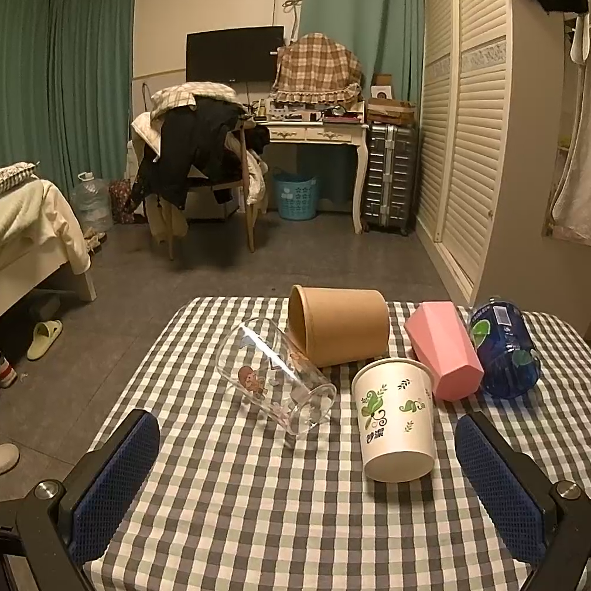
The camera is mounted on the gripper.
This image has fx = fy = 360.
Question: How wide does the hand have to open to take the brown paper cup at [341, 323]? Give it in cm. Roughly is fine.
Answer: Around 8 cm across.

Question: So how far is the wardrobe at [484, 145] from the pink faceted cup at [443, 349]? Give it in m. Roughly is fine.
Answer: Just about 1.29 m.

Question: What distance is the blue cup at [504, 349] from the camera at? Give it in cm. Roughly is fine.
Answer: It's about 31 cm away.

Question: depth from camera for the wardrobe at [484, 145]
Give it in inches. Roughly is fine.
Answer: Looks like 48 in.

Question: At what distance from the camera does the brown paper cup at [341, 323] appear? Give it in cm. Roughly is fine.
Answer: Roughly 34 cm from the viewpoint.

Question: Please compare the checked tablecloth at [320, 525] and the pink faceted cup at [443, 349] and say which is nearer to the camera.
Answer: The checked tablecloth is in front.

